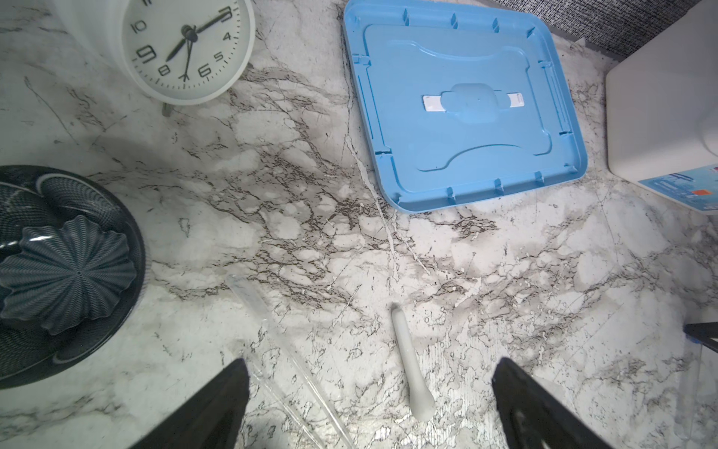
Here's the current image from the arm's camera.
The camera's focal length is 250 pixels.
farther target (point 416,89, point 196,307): point 416,89
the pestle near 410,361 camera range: 10 inches
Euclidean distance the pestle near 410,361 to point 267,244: 7 inches
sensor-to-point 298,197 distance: 10 inches
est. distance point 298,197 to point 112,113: 6 inches
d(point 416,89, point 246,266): 10 inches
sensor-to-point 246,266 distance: 9 inches
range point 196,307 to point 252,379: 3 inches
